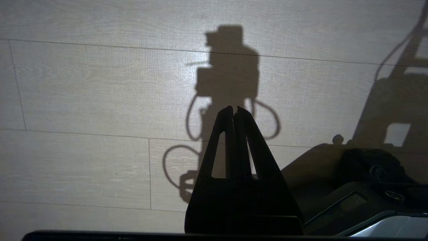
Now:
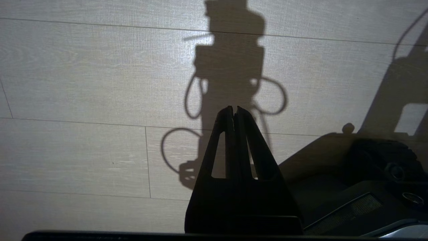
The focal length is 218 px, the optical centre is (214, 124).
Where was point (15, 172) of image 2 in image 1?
[21, 183]
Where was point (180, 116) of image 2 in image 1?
[181, 129]
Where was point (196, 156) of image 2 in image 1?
[196, 167]
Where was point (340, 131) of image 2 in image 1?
[330, 142]
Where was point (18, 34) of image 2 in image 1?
[41, 55]
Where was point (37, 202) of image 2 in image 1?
[39, 214]
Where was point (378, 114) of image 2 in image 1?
[364, 126]
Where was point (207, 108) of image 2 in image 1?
[207, 121]
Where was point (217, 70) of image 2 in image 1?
[216, 86]
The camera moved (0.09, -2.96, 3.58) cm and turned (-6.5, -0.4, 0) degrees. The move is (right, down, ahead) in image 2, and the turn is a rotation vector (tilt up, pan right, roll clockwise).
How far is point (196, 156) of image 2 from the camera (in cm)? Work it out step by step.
Same point in image 1: (196, 167)
Lens distortion: small
Without the rotation = (196, 167) rotated by (6.5, 0.4, 0) degrees = (198, 142)
Shift in y = 142 − 156 = -14 px
Pixels from centre = 142 − 124 = 18 px
Depth = (focal length × move down − pixels from centre × move ahead) ÷ shift = (218 × (-2.96) − 18 × 3.58) ÷ (-14) = (-645.28 − 64.44) ÷ (-14) = -709.72 ÷ (-14) = 50.7 cm
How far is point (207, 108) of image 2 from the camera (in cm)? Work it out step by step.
Same point in image 1: (207, 121)
Lens distortion: small
Without the rotation = (207, 121) rotated by (6.5, 0.4, 0) degrees = (208, 96)
Shift in y = 96 − 108 = -12 px
Pixels from centre = 96 − 124 = -28 px
Depth = (focal length × move down − pixels from centre × move ahead) ÷ shift = (218 × (-2.96) − (-28) × 3.58) ÷ (-12) = (-645.28 − (-100.24)) ÷ (-12) = -545.04 ÷ (-12) = 45.4 cm
